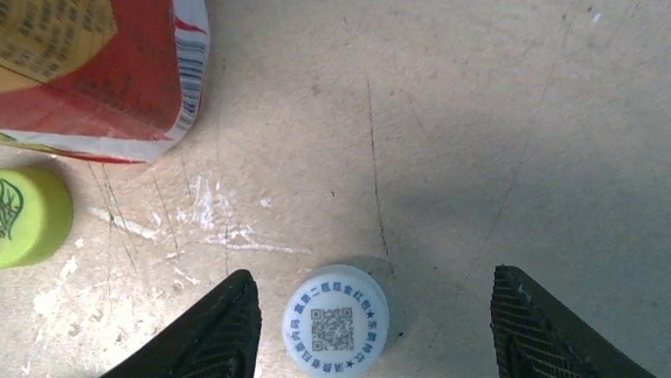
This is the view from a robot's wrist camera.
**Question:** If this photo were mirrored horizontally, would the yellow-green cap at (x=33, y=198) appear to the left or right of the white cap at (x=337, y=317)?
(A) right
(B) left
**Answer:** (A)

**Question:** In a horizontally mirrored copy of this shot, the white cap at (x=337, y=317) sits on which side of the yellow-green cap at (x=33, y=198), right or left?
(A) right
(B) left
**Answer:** (B)

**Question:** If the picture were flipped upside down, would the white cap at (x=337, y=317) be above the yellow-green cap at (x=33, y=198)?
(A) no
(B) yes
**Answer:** (B)

